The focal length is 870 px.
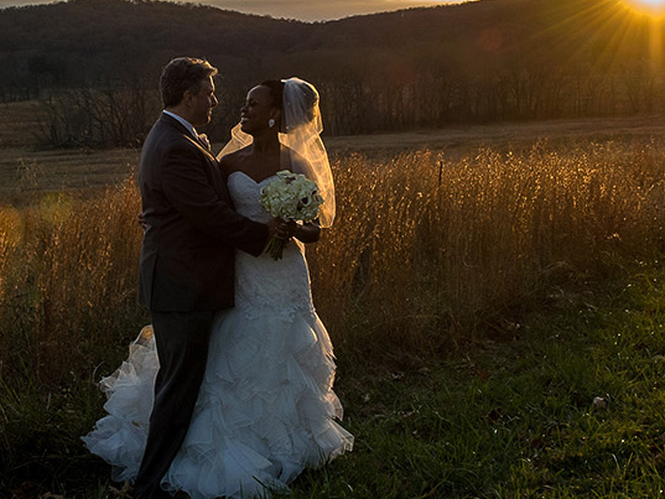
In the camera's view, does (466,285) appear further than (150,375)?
Yes

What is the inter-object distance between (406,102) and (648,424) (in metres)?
70.7

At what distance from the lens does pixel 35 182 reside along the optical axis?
1002 centimetres

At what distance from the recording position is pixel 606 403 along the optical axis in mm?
6602

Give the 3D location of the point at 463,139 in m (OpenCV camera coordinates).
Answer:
(8.76, -7.56, 59.38)

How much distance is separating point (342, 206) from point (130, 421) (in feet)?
14.3

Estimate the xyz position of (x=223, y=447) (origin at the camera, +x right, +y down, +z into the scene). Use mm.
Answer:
(-661, 1154, 5326)

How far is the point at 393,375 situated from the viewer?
7.85 metres

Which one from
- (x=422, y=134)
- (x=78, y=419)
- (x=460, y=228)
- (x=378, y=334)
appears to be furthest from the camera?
(x=422, y=134)

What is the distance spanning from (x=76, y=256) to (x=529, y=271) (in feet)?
17.2

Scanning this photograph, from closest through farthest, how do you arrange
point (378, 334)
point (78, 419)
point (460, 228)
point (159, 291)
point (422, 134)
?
point (159, 291), point (78, 419), point (378, 334), point (460, 228), point (422, 134)

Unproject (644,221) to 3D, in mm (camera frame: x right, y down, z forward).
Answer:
(4393, -461, 12928)

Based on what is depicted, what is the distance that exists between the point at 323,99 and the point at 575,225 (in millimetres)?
63333

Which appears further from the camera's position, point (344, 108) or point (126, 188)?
point (344, 108)

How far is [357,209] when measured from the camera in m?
9.49

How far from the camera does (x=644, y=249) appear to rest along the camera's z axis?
12478mm

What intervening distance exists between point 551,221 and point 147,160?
7480 millimetres

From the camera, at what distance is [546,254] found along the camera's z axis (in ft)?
36.8

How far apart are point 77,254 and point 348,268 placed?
2.63 m

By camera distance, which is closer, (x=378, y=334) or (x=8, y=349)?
(x=8, y=349)

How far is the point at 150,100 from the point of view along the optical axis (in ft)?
219

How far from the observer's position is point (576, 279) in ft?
36.4

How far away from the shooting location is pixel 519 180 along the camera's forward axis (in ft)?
38.1
